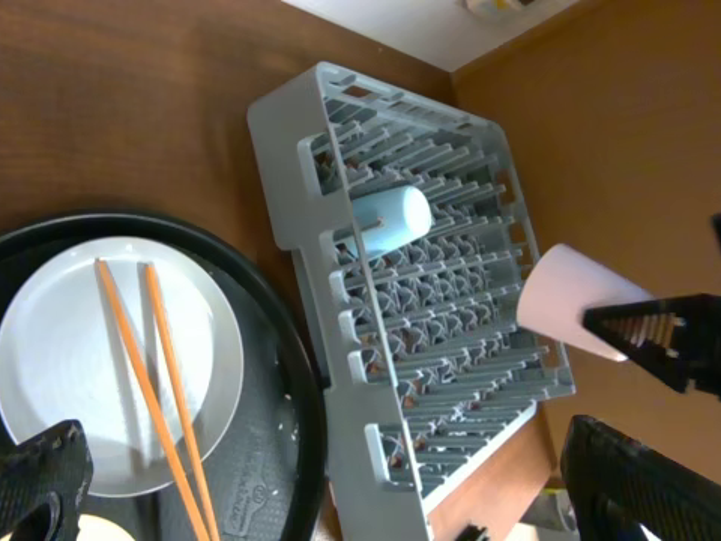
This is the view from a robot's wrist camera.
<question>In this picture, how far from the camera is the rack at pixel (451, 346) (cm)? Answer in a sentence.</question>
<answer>In this image, the depth of the rack at pixel (451, 346) is roughly 69.3 cm.</answer>
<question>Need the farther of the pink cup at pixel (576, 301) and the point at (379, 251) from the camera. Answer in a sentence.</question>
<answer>Of the pink cup at pixel (576, 301) and the point at (379, 251), the one farther from the camera is the point at (379, 251).</answer>
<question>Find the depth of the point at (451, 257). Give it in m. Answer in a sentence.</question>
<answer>Along the camera's viewing axis, the point at (451, 257) is 0.737 m out.</answer>
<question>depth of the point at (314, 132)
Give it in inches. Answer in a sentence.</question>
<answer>The distance from the camera to the point at (314, 132) is 18.9 in.</answer>
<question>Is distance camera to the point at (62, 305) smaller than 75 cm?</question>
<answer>Yep.</answer>
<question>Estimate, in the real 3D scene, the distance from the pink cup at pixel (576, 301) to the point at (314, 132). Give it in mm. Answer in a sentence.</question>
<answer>The segment joining the pink cup at pixel (576, 301) and the point at (314, 132) has a length of 281 mm.</answer>
